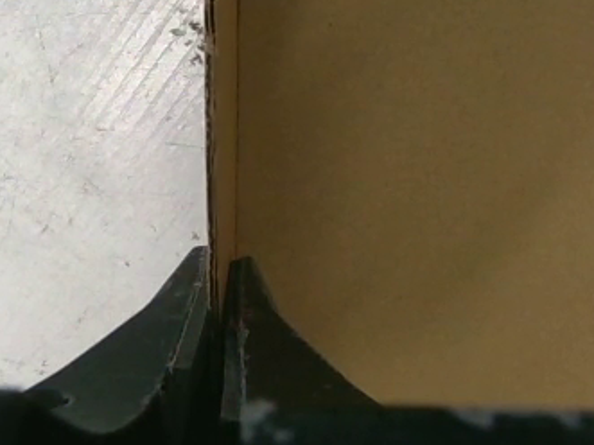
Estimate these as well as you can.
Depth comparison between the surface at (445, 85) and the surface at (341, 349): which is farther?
the surface at (341, 349)
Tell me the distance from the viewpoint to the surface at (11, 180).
20.0 cm
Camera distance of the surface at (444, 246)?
19.5 cm
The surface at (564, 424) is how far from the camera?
3.4 cm
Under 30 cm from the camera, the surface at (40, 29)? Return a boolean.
true
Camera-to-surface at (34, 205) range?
20.2 cm
